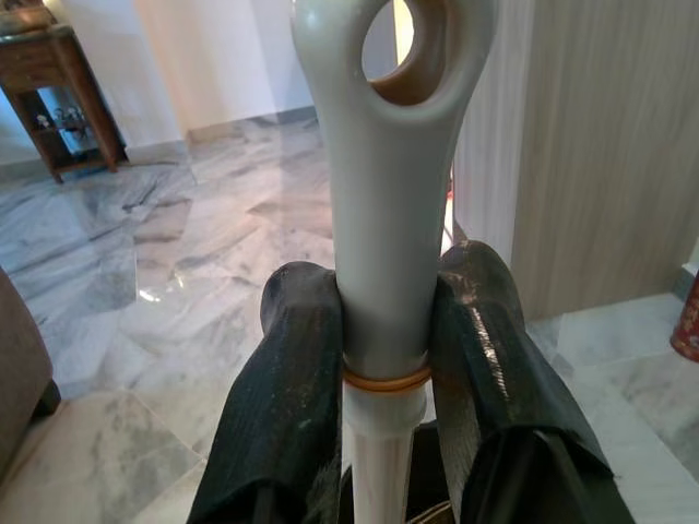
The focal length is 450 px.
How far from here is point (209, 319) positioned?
4.644 feet

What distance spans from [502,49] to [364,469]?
0.947 m

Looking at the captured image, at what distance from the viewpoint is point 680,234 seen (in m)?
1.067

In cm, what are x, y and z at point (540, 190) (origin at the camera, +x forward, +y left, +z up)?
(95.5, -40.1, 15.1)

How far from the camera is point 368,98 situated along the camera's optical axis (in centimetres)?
6.2

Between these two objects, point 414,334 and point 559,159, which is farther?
point 559,159

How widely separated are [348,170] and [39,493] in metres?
1.271

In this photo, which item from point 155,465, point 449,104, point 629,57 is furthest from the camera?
point 155,465

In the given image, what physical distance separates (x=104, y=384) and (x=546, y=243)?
1232mm

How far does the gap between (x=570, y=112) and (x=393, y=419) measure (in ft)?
3.043

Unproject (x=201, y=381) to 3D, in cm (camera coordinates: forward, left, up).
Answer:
(120.2, 41.0, -32.7)

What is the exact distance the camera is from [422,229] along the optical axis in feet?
0.254

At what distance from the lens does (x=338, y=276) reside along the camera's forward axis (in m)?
0.087

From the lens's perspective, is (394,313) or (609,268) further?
(609,268)

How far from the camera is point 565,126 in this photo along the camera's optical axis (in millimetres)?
880

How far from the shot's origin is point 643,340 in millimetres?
1074

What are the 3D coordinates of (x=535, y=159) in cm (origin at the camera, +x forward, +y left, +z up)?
(91.5, -37.5, 20.7)

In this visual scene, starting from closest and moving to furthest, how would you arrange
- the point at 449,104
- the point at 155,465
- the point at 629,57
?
1. the point at 449,104
2. the point at 629,57
3. the point at 155,465

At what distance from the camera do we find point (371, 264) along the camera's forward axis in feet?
0.260

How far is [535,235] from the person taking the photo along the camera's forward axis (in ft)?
3.351

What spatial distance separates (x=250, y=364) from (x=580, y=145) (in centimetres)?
99.5

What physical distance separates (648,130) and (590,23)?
0.262 m
